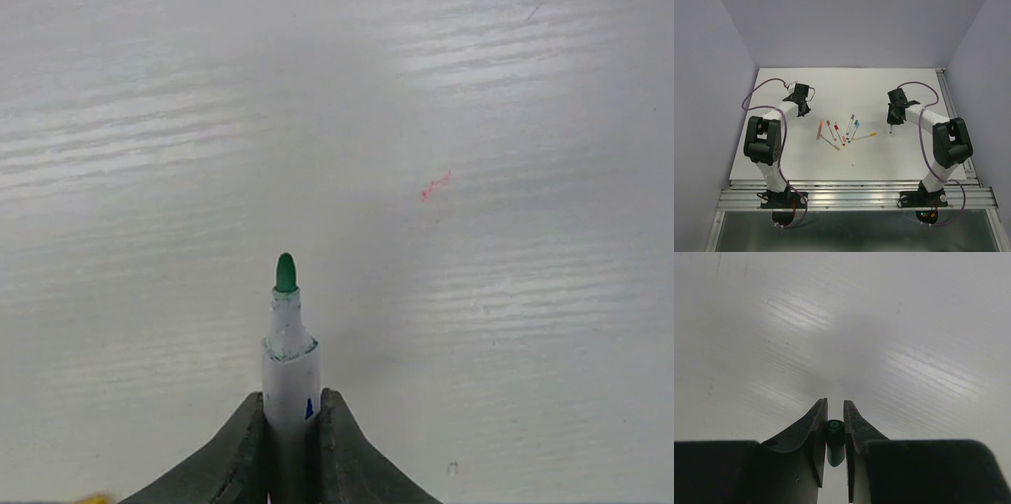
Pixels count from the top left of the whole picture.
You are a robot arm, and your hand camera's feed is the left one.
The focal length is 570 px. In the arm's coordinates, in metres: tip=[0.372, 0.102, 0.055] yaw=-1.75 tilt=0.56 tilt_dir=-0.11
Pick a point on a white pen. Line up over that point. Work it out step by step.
White pen: pixel (291, 365)
Where the gripper would land: (295, 404)
Gap right in the image ≈ 0.001 m
Gap up in the image ≈ 0.021 m
Image right, in the arm's axes = (cos(yaw), sin(yaw)) = (cos(-1.75), sin(-1.75)) = (-0.178, -0.984)
Image up, in the arm's axes = (-sin(yaw), cos(yaw)) = (0.984, -0.178)
Move = gap right × image right + gap up × image up = 0.001 × (-0.178, -0.984) + 0.021 × (0.984, -0.178) = (0.020, -0.005) m
New position = tip + move = (0.372, 0.102) + (0.020, -0.005) = (0.392, 0.097) m
Length of the move = √(0.020² + (-0.005)²) = 0.021 m
Lined up already (within 0.02 m)? 0.021 ≥ 0.02, so no
